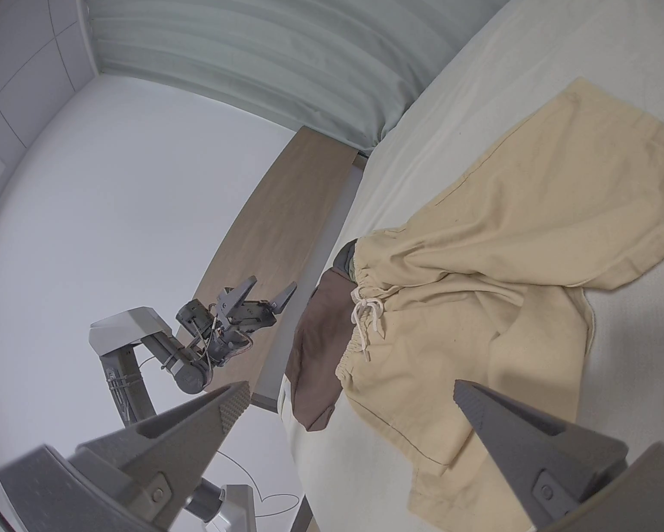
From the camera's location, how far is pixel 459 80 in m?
0.471

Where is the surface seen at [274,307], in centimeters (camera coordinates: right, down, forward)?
(-10.9, 7.6, 41.0)

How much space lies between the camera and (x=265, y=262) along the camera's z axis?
989mm

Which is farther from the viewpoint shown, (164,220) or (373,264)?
(164,220)

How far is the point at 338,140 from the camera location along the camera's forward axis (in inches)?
50.49

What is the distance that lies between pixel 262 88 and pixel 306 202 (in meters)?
0.777

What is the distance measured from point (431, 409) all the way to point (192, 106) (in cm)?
187.4

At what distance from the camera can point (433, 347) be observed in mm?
223

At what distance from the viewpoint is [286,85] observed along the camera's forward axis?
1049mm

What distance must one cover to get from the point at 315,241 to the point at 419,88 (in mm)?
905

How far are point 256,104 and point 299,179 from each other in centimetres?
60.2

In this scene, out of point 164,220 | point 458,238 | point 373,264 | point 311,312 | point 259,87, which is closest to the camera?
point 458,238

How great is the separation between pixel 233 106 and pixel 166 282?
1162 millimetres

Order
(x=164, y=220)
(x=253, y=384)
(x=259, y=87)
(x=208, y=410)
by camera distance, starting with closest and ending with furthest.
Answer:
(x=208, y=410), (x=253, y=384), (x=164, y=220), (x=259, y=87)

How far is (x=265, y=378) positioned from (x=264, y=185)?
910 mm

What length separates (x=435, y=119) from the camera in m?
0.525

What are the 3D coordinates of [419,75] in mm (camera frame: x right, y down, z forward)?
(385, -885, 790)

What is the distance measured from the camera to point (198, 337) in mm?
369

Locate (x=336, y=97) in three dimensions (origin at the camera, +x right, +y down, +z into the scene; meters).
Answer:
(0.009, -0.916, 1.045)

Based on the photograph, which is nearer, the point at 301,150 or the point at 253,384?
the point at 253,384

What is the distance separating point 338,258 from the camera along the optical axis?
2.005ft

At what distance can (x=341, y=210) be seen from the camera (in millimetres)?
1186

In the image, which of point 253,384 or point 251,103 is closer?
point 253,384
